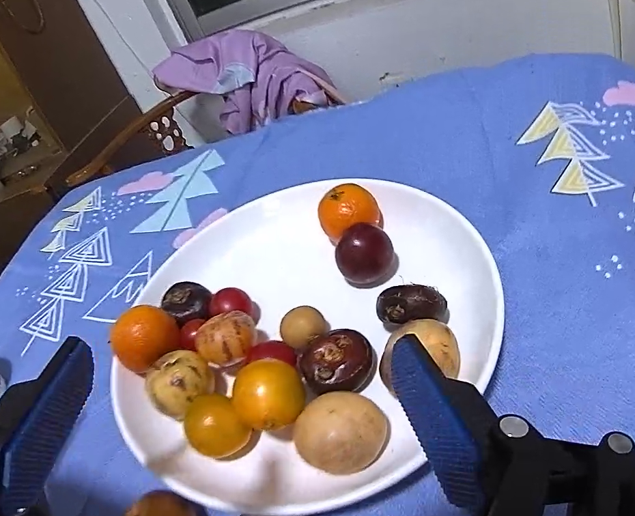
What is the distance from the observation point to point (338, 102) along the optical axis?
881mm

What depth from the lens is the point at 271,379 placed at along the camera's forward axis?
0.203 metres

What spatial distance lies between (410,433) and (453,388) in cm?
12.3

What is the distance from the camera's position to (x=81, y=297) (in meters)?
0.395

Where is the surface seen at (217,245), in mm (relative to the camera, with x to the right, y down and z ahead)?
(-83, -10, 344)

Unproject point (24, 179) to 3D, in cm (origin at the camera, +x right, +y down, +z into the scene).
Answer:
(-87.5, -23.0, 102.6)

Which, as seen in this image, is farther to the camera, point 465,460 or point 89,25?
point 89,25

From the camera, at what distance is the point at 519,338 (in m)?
0.233

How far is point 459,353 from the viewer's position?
21.1cm

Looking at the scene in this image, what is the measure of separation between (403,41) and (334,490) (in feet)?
4.089

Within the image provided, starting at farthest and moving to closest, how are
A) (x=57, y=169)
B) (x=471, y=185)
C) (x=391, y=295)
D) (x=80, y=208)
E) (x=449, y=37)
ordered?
(x=449, y=37)
(x=57, y=169)
(x=80, y=208)
(x=471, y=185)
(x=391, y=295)

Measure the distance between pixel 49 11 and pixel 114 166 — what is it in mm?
567

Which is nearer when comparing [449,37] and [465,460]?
[465,460]

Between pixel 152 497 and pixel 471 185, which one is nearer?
pixel 152 497

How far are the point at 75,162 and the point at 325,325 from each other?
1.079 meters

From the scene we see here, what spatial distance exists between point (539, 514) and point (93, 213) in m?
0.588

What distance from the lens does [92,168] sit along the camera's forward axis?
0.939 metres

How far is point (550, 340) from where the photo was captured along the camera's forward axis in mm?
223

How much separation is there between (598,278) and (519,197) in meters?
0.097

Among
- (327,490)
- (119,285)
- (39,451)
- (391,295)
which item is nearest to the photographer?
(39,451)

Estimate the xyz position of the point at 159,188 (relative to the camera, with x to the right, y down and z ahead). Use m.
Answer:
(-0.195, -0.086, 0.491)

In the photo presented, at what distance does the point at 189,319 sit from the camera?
0.291 m

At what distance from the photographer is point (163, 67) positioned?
99.9 cm
